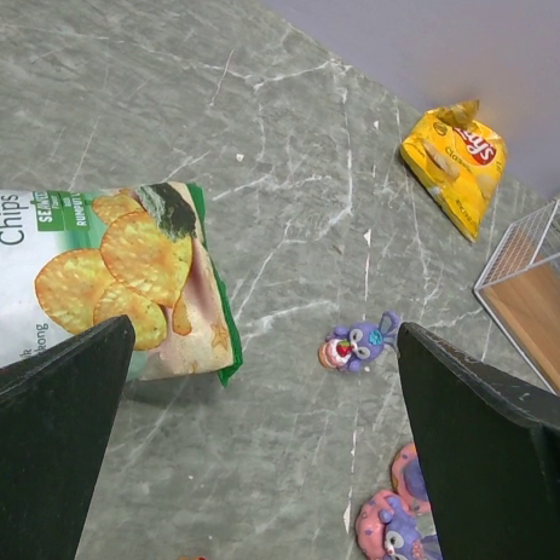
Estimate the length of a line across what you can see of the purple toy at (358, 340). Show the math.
Physical size: about 3.5 cm
Edge pixels: (354, 325), (366, 362)
Size in the image = sqrt((366 - 354)^2 + (362 - 325)^2) = 39 px
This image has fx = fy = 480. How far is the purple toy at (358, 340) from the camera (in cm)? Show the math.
Depth = focal length * physical size / size in the image = 480 * 3.5 / 39 = 43.1 cm
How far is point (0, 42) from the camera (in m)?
0.41
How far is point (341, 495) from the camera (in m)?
0.41
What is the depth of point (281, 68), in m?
0.60
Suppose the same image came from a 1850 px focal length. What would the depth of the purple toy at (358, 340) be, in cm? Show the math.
Depth = focal length * physical size / size in the image = 1850 * 3.5 / 39 = 166.0 cm
